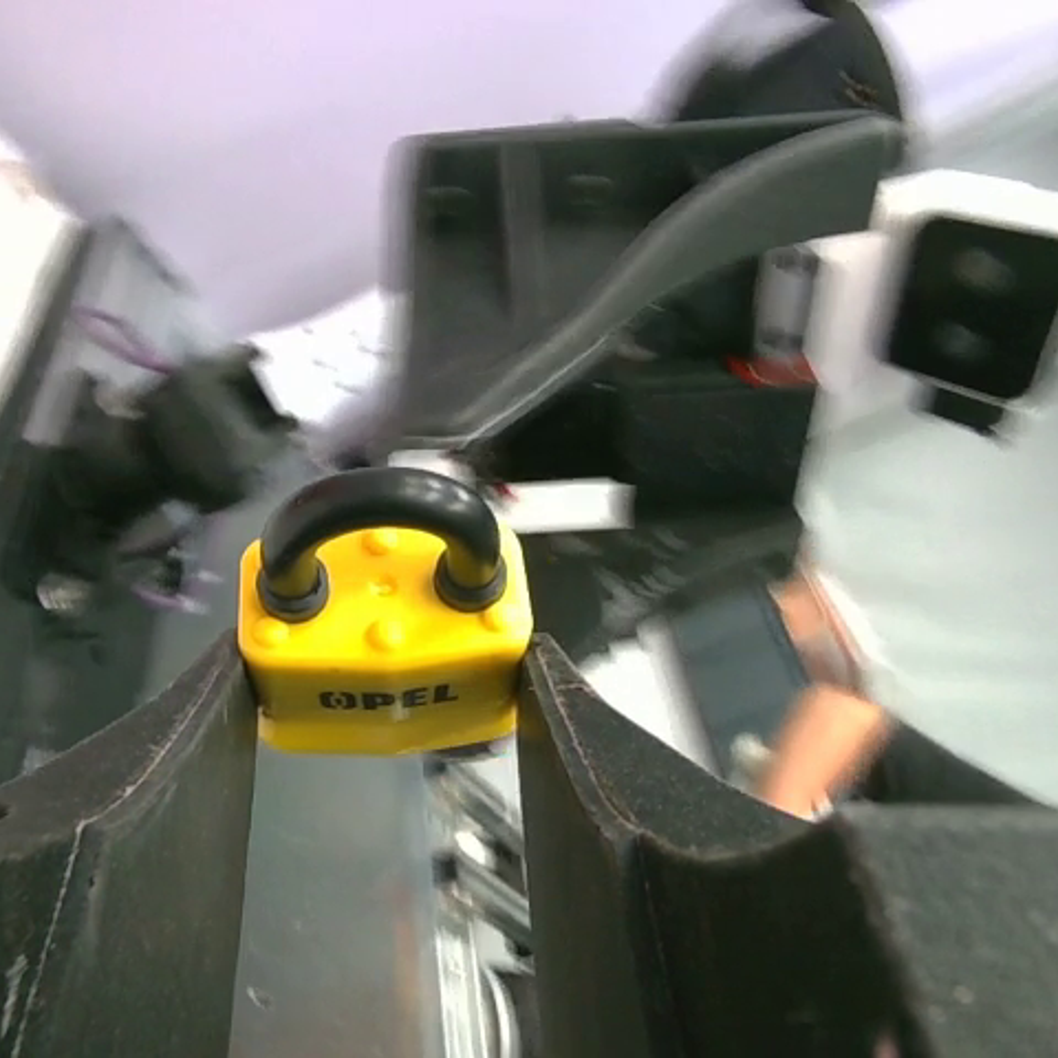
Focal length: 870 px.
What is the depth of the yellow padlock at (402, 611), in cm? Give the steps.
Real size ≈ 4.3 cm
Opposite edges: (239, 611), (530, 611)
Size in the image = 530 − 239 = 291 px
Distance = focal length × real size ÷ size in the image = 870 × 4.3 ÷ 291 = 12.9 cm
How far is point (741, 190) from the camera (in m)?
0.165
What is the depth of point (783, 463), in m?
0.231
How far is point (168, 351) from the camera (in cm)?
72.3
